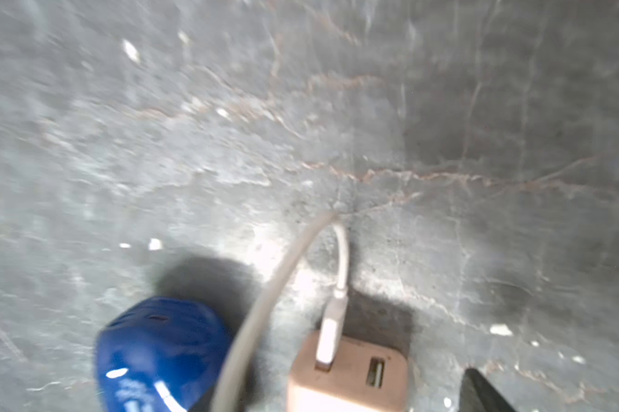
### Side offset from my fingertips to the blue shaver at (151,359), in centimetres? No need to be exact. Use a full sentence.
Lining my fingers up with the blue shaver at (151,359) takes a sideways move of 7 cm to the left.

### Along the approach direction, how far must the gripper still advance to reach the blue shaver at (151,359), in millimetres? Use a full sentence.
Along where the gripper points, the separation between its tips and the blue shaver at (151,359) is 11 mm.

